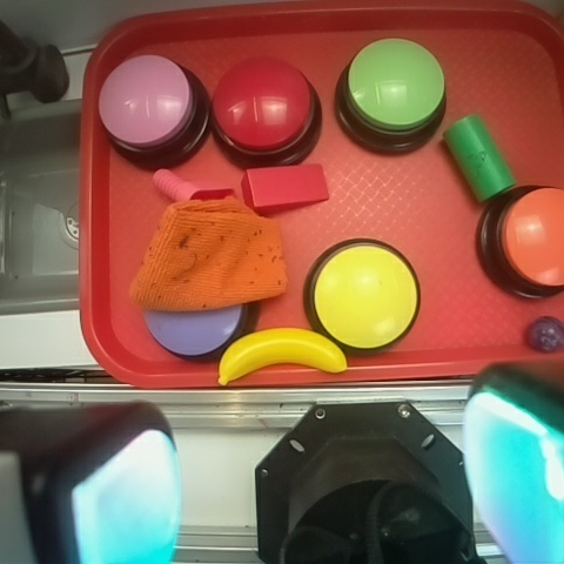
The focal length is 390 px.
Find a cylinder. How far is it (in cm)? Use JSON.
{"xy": [478, 158], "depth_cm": 27.8}
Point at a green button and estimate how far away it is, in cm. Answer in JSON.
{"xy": [395, 85], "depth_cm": 27.3}
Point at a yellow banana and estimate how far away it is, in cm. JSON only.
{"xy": [281, 353], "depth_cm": 27.8}
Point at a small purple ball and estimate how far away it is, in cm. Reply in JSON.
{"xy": [544, 336], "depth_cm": 28.7}
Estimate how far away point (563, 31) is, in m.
0.303
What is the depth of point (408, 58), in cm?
27.5
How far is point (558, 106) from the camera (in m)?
0.313
